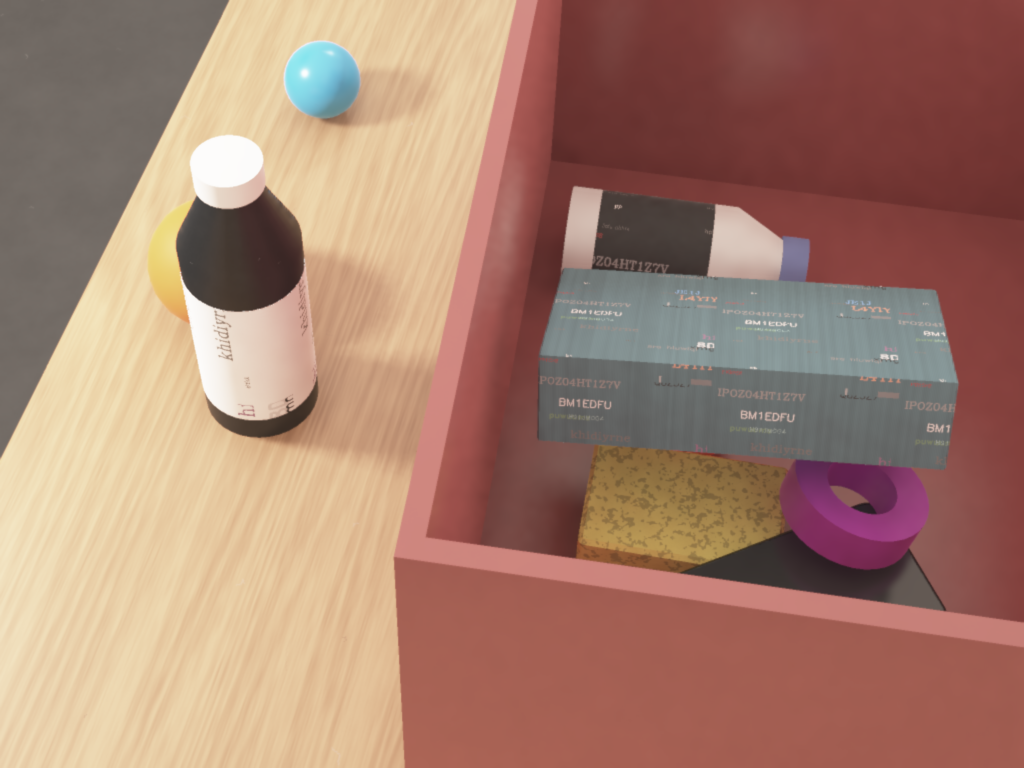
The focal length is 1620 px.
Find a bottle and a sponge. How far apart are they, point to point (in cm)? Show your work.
Bottle: at (676, 238), depth ≈ 80.8 cm
Sponge: at (675, 507), depth ≈ 72.8 cm
Difference in the image plane ≈ 12.8 cm
Depth difference = 80.8 - 72.8 = 8.0 cm
Total distance = √(difference in the image plane² + depth difference²) = √(12.8² + 8.0²) = 15.1 cm
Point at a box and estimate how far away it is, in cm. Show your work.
Position in the image: (748, 368)
Opposite edges: (540, 351), (957, 381)
Size in pixels = √((957 - 540)² + (381 - 351)²) = 418 px
Physical size ≈ 16.6 cm
Distance = focal length × physical size / size in pixels = 1620 × 16.6 / 418 = 64.3 cm
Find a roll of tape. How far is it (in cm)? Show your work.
Position in the image: (852, 526)
Opposite edges: (782, 510), (925, 521)
Size in pixels = √((925 - 782)² + (521 - 510)²) = 143 px
Physical size ≈ 6.1 cm
Distance = focal length × physical size / size in pixels = 1620 × 6.1 / 143 = 69.1 cm
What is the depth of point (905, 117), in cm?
84.4
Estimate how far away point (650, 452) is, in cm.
74.6
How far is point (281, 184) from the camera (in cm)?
89.4
